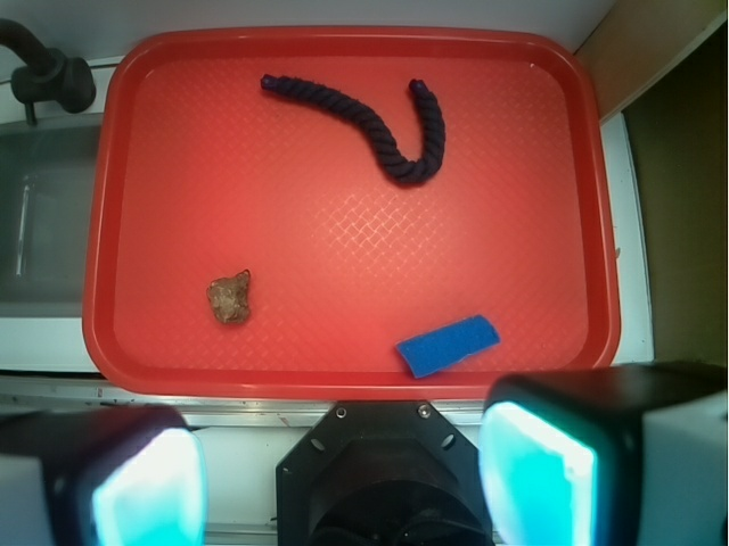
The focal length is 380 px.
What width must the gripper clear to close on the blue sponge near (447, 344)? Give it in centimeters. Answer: 2.7
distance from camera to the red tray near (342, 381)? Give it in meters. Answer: 0.275
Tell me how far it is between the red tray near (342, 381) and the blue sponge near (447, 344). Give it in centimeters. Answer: 8.2
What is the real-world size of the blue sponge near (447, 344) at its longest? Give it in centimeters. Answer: 7.4
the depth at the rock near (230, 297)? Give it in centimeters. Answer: 25.9
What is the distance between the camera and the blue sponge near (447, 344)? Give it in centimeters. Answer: 27.8
